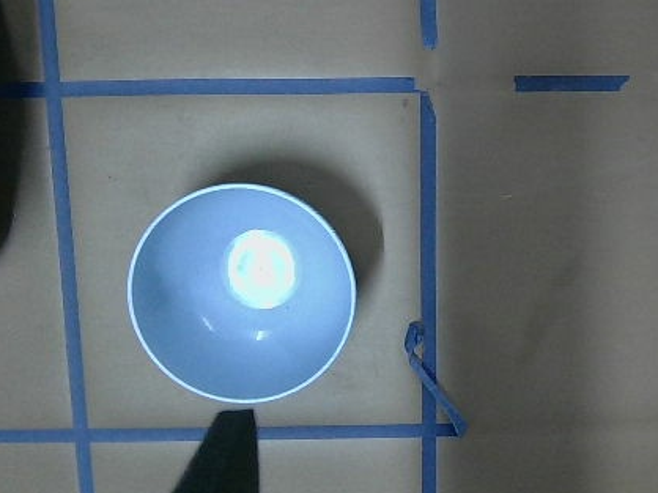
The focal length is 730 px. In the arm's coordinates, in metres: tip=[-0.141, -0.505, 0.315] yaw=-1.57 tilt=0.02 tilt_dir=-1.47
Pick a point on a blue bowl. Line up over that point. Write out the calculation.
Blue bowl: at (240, 292)
Going straight down, the gripper lands at: (438, 188)
Error right in the picture: about -0.133 m
Error up in the picture: about -0.066 m
Picture right, in the arm's axes = (cos(yaw), sin(yaw)) = (cos(-1.57), sin(-1.57)) = (0.001, -1.000)
Picture up, in the arm's axes = (-sin(yaw), cos(yaw)) = (1.000, 0.001)
Move = error right * picture right + error up * picture up = -0.133 * (0.001, -1.000) + (-0.066) * (1.000, 0.001) = (-0.066, 0.133) m
New position = tip + move = (-0.141, -0.505) + (-0.066, 0.133) = (-0.207, -0.372) m
Length of the move = sqrt((-0.066)^2 + 0.133^2) = 0.148 m
Already lined up (within 0.02 m)? 0.148 >= 0.02, so no
